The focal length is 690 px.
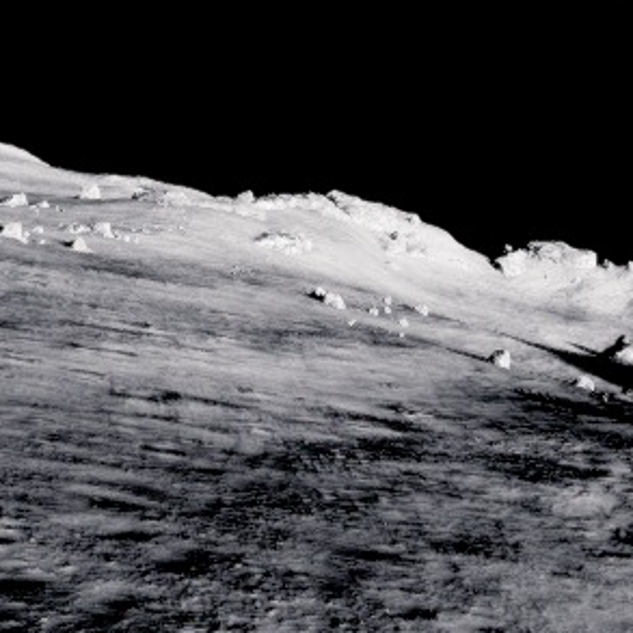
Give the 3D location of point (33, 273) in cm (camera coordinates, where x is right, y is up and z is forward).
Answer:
(-1654, 230, 4032)

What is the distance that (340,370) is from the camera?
3233cm

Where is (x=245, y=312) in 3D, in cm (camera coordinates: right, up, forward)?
(-468, 3, 4500)

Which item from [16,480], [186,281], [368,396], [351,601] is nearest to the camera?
[351,601]

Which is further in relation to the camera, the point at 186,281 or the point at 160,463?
the point at 186,281

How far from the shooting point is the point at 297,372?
29147mm

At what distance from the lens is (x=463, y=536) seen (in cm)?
1303

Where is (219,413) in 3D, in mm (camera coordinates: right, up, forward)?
(-2674, -2745, 18633)

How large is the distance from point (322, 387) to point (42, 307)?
12.8m

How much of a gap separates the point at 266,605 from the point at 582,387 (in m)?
44.2

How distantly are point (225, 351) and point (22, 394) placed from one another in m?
13.9

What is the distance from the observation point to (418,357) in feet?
140

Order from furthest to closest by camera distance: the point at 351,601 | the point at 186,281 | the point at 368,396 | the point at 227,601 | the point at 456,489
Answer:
the point at 186,281 > the point at 368,396 > the point at 456,489 > the point at 351,601 > the point at 227,601

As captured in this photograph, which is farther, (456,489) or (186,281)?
(186,281)

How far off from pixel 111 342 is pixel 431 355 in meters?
24.4

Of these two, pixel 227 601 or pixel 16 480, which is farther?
pixel 16 480

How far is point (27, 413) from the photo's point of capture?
14.7 metres

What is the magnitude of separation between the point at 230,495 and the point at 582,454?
16.2 metres

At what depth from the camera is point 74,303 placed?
32.7 metres

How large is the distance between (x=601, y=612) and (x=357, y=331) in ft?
128

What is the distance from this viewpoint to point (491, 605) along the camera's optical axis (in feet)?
32.3

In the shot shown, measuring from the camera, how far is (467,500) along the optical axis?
15904 mm

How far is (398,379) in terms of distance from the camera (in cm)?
3408
